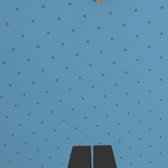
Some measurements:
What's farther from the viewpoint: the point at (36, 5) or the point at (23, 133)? point at (23, 133)
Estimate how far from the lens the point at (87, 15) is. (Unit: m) 0.278
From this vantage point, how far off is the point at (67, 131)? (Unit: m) 0.336
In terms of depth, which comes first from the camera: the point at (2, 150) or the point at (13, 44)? point at (13, 44)
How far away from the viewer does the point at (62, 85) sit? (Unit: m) 0.311
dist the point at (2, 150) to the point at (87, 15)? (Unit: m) 0.221
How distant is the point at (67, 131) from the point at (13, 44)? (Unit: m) 0.134
